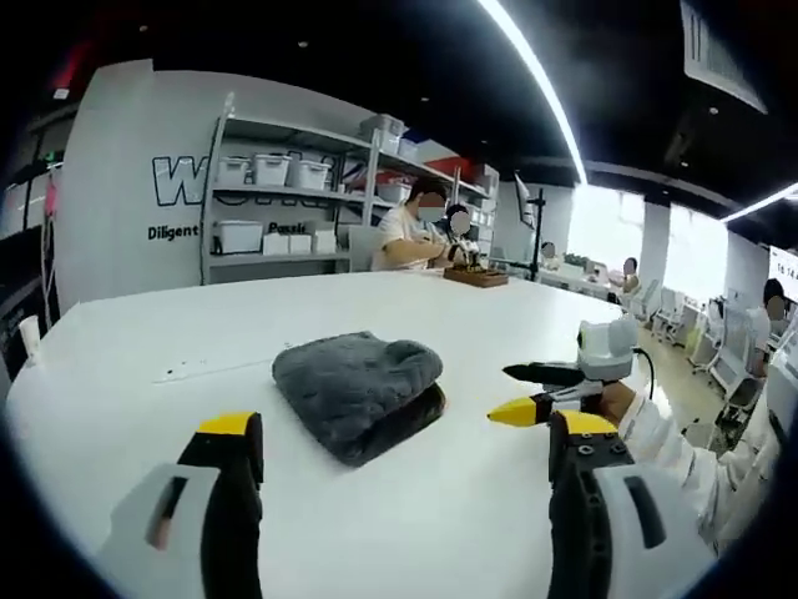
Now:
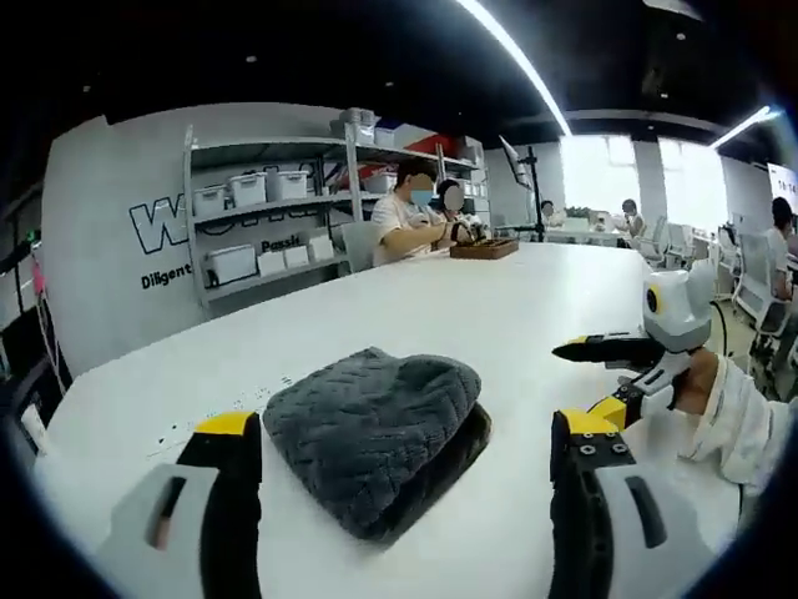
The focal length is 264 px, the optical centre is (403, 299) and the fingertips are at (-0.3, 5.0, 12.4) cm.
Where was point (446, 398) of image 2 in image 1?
[417, 370]
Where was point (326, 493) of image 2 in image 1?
[322, 415]
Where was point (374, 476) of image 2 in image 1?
[362, 405]
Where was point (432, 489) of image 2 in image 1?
[394, 433]
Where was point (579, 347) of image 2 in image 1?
[524, 369]
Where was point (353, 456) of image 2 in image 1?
[348, 391]
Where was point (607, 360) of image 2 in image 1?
[545, 382]
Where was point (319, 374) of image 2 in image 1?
[325, 341]
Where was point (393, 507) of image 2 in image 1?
[368, 432]
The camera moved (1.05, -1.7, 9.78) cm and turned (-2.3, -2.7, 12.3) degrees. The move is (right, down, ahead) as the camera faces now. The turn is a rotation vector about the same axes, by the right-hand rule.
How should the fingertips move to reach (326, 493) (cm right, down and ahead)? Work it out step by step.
Same point in image 1: (322, 415)
Lens distortion: too large to triangulate
Depth by eye ~ 14.1 cm
Right of the camera ~ -5.4 cm
Down from the camera ~ 13.4 cm
From the fingertips = (right, down, depth) - fingertips = (-5.4, 13.4, 14.1) - (-0.3, 5.0, 12.4) = (-5.1, 8.4, 1.7) cm
Would closing now pinch that exact spot? no
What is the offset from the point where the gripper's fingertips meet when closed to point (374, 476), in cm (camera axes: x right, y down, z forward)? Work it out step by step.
Same point in image 1: (362, 405)
Lens distortion: too large to triangulate
Depth by eye ~ 14.2 cm
Right of the camera ~ -1.9 cm
Down from the camera ~ 11.4 cm
From the fingertips = (right, down, depth) - fingertips = (-1.9, 11.4, 14.2) - (-0.3, 5.0, 12.4) = (-1.6, 6.4, 1.8) cm
Would closing now pinch that exact spot? no
